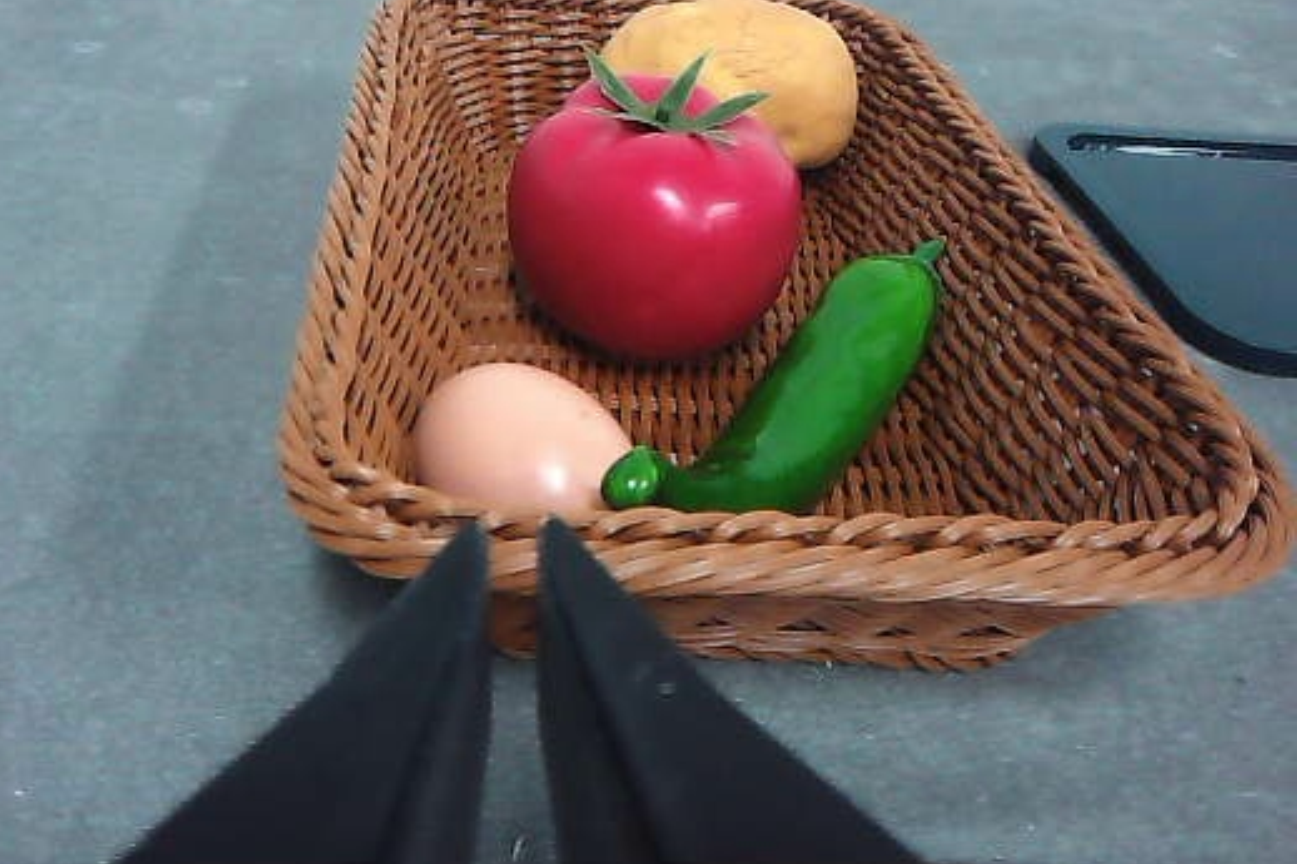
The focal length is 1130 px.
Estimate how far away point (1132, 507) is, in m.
0.242
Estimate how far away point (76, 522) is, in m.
0.281
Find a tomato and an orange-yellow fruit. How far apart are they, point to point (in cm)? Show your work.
Tomato: pixel (652, 216), depth ≈ 29.0 cm
Orange-yellow fruit: pixel (752, 66), depth ≈ 37.8 cm
Gap in the image plane ≈ 7.0 cm
Depth gap = 37.8 - 29.0 = 8.8 cm
Total distance = sqrt(gap in the image plane^2 + depth gap^2) = sqrt(7.0^2 + 8.8^2) = 11.2 cm
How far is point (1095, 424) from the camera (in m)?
0.259
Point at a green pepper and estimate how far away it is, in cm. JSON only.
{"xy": [802, 396], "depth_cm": 27.8}
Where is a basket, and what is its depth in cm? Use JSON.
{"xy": [374, 234], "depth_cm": 28.5}
